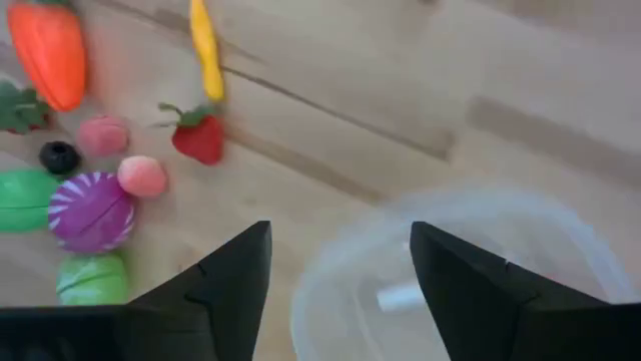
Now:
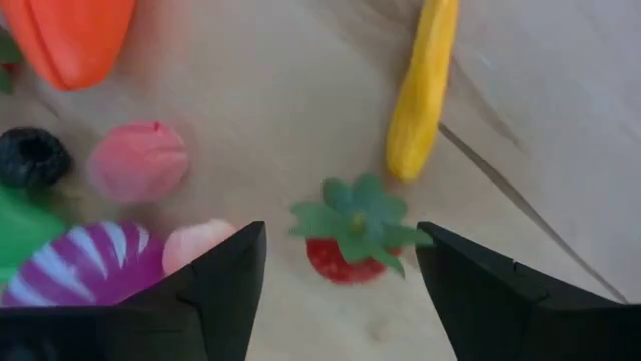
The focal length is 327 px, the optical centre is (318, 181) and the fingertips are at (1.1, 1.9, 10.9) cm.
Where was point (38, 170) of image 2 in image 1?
[61, 157]
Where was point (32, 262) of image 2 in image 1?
[52, 199]
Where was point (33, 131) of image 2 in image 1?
[57, 142]
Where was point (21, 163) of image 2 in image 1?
[53, 154]
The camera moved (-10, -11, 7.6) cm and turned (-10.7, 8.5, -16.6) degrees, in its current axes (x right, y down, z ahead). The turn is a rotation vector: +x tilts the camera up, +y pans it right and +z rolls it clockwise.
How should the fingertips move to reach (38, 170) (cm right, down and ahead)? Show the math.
Same point in image 1: (61, 157)
Lens distortion: small
Without the rotation = (61, 157) rotated by (10.7, -8.5, 16.6) degrees = (-15, -11)
Disparity in y = -11 - 170 = -181 px
Pixels from centre = -11 - 181 = -192 px
Depth = (focal length × move down - pixels from centre × move ahead) / disparity = (327 × (-11) - (-192) × 7.6) / (-181) = (-3597 - (-1459.2)) / (-181) = -2137.8 / (-181) = 11.8 cm
Right of the camera ≈ -10.3 cm
Down from the camera ≈ -0.4 cm
Offset = (right, down, depth) - fingertips = (-10.3, -0.4, 11.8) - (1.1, 1.9, 10.9) = (-11.4, -2.3, 0.9) cm
Would the fingertips close on that exact spot? no
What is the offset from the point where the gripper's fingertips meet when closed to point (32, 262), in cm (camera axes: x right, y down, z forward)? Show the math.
Same point in image 1: (52, 199)
Lens distortion: small
Without the rotation = (52, 199) rotated by (10.7, -8.5, 16.6) degrees = (-34, 37)
Disparity in y = 37 - 262 = -225 px
Pixels from centre = 37 - 181 = -144 px
Depth = (focal length × move down - pixels from centre × move ahead) / disparity = (327 × (-11) - (-144) × 7.6) / (-225) = (-3597 - (-1094.4)) / (-225) = -2502.6 / (-225) = 11.1 cm
Right of the camera ≈ -9.9 cm
Down from the camera ≈ 2.8 cm
Offset = (right, down, depth) - fingertips = (-9.9, 2.8, 11.1) - (1.1, 1.9, 10.9) = (-11.0, 0.9, 0.2) cm
Would the fingertips close on that exact spot? no
